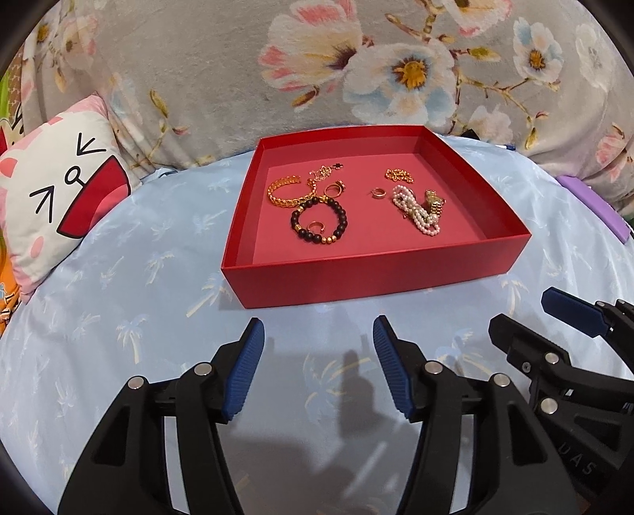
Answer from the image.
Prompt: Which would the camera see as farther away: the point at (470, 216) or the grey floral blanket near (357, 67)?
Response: grey floral blanket near (357, 67)

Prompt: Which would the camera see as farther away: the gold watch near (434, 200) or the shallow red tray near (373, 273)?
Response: gold watch

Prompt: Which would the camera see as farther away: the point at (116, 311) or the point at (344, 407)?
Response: point at (116, 311)

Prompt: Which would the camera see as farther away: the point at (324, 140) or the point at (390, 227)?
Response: point at (324, 140)

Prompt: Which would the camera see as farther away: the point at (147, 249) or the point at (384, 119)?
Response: point at (384, 119)

